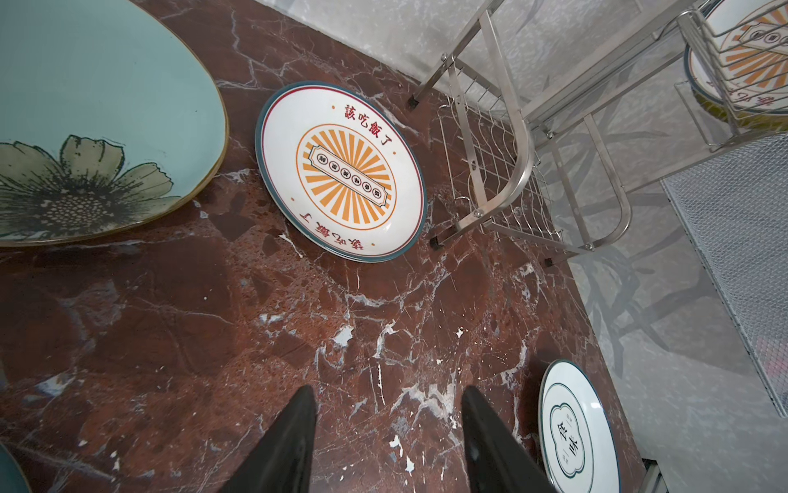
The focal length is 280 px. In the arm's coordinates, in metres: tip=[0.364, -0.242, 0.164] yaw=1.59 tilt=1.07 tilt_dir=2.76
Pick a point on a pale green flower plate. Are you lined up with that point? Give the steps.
Pale green flower plate: at (113, 117)
Where the gripper would land if lowered vertically: (270, 402)
Gap right in the picture ≈ -0.143 m
Gap up in the picture ≈ 0.170 m
Picture right, in the arm's axes = (cos(yaw), sin(yaw)) = (cos(1.59), sin(1.59)) = (-0.019, 1.000)
Picture up, in the arm's axes = (-sin(yaw), cos(yaw)) = (-1.000, -0.019)
Move = gap right * picture right + gap up * picture up = -0.143 * (-0.019, 1.000) + 0.170 * (-1.000, -0.019) = (-0.167, -0.146) m
Goal = tip + move = (0.364, -0.242) + (-0.167, -0.146) = (0.197, -0.388) m
Distance to move = sqrt((-0.167)^2 + (-0.146)^2) = 0.222 m
Lined up (within 0.02 m)? 0.222 >= 0.02, so no
